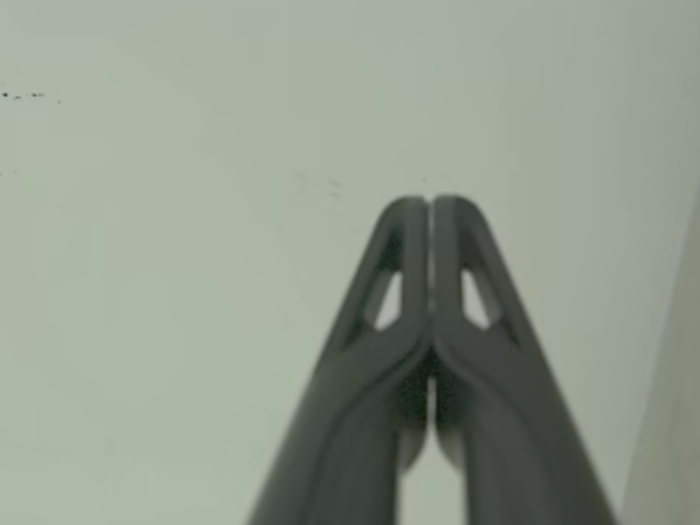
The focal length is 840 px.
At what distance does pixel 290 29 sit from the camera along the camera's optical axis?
62.4 cm

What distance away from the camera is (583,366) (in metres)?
0.827

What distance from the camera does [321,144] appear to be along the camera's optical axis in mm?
695

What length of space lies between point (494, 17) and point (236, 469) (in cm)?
64.0

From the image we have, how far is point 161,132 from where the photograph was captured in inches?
27.87

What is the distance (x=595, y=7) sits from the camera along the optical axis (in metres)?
0.578

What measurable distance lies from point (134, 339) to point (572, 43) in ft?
1.753

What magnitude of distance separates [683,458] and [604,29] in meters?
0.309

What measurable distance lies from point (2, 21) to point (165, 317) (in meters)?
0.328

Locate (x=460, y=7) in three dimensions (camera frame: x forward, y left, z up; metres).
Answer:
(0.593, -0.081, 0.189)

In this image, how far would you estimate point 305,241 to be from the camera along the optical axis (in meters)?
0.770

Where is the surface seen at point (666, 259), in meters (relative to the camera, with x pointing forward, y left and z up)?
(0.728, -0.285, 0.003)

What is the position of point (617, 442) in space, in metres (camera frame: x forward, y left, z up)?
(0.895, -0.289, -0.193)

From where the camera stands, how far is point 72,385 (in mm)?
941

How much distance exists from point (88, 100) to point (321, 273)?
0.843ft

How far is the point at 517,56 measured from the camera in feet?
2.015

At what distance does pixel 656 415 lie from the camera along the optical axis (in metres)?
0.541

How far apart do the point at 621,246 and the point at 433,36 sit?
10.55 inches
